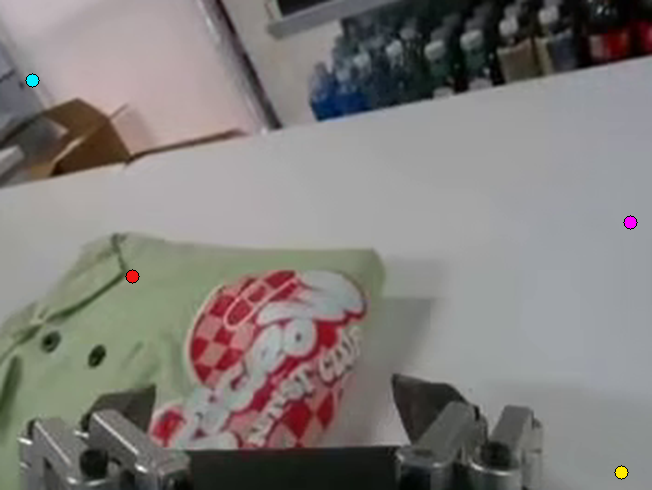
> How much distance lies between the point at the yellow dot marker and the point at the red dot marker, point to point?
Roughly 34.8 cm.
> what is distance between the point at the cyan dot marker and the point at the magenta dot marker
Somewhere around 305.1 cm.
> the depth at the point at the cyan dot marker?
Its depth is about 281.0 cm.
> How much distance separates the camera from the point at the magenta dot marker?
29.6 cm, roughly.
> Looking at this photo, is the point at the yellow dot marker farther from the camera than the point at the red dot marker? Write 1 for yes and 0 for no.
0
